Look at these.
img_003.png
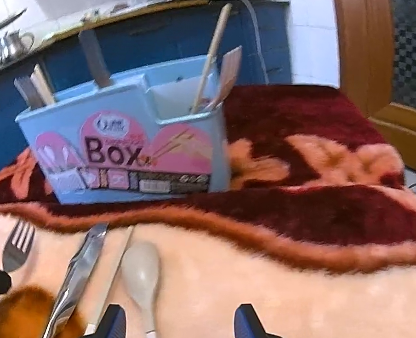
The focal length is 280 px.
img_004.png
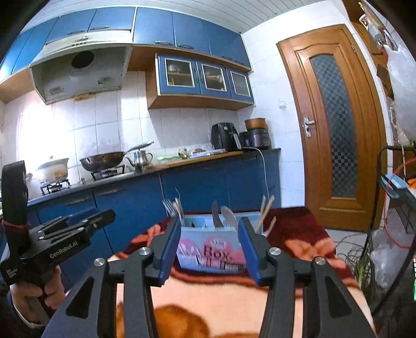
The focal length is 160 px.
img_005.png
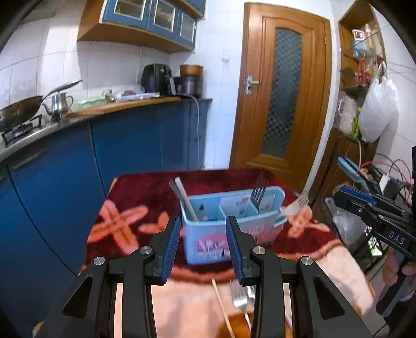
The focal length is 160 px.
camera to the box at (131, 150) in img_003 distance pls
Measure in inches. Approximately 8.9 inches.
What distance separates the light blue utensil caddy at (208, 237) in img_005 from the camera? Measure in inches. Looks like 8.7 inches.
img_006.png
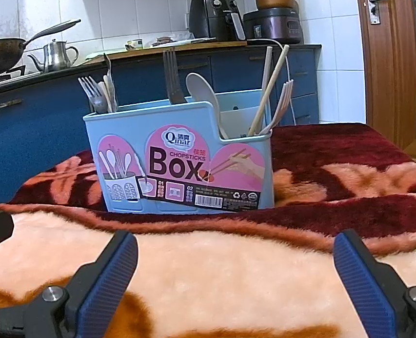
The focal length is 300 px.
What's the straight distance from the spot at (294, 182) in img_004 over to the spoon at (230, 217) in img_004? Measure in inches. 56.2 inches or so.
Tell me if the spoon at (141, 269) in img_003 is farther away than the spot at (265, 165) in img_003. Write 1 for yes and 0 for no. 0
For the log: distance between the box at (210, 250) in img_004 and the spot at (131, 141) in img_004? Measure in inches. That's roughly 47.2 inches.
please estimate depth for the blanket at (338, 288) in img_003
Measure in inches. 5.7 inches.
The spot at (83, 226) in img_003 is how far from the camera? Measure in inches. 9.1 inches, roughly.
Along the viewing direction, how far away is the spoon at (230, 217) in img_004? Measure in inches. Around 12.4 inches.
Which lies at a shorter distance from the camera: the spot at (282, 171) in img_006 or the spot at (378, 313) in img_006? That's the spot at (378, 313) in img_006.
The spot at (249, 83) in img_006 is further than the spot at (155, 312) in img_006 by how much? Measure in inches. Around 40.5 inches deeper.
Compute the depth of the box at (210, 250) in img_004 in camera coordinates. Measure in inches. Depth: 11.4 inches.
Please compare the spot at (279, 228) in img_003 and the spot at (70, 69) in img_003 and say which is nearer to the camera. Closer: the spot at (279, 228) in img_003
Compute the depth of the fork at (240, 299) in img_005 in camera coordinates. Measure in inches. About 7.7 inches from the camera.
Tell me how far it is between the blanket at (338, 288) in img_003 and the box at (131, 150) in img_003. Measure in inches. 7.2 inches or so.
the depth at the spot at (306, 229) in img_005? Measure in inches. About 13.0 inches.
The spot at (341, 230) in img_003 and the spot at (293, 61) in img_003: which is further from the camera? The spot at (293, 61) in img_003 lies farther out.
